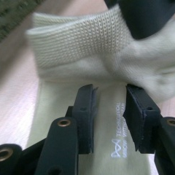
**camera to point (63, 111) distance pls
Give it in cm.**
The depth is 10.1cm.

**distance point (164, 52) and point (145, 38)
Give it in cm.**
My estimate is 1.5cm.

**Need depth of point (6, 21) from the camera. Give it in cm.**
That's 13.5cm.

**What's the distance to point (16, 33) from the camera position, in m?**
The camera is 0.146m from point (16, 33).

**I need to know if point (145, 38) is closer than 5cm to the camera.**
no

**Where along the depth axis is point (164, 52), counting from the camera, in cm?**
The camera is 7.8cm from point (164, 52).

